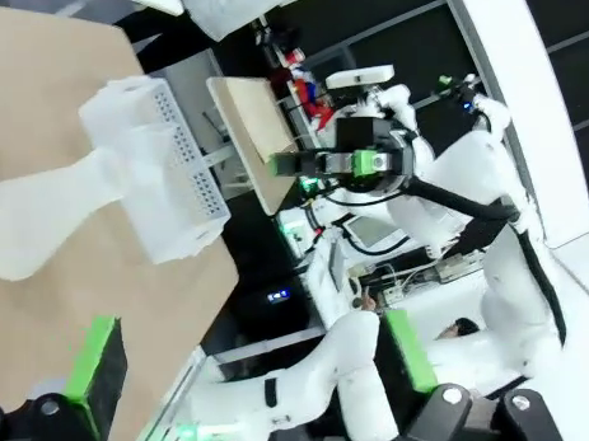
- sensor-to-pixel (307,440) distance: 2.91 meters
- pixel (303,15) z-depth: 4.53 meters
- distance from camera to pixel (466,374): 0.71 meters
- pixel (587,381) to pixel (202,313) depth separation: 1.75 meters
- pixel (580,37) distance to camera: 3.84 meters
- Distance (pixel (587,381), pixel (202,313)): 2.91 meters
- pixel (166,345) distance from viewpoint: 0.63 meters
- pixel (307,440) to pixel (580,37) dist: 4.50 meters
